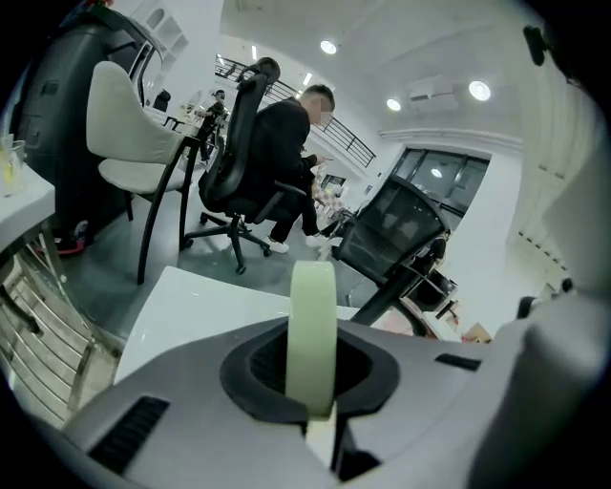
The camera depth at the point at [204, 177] is 66.3 cm.
The point at [379, 196] sits deeper in the scene than the point at [287, 132], by 17.7 cm.
Looking at the point at [215, 277] and the point at [371, 267], what sits nearer the lens is the point at [215, 277].
From the camera's viewpoint, the closer of the point at [361, 167] and the point at [341, 280] is the point at [341, 280].
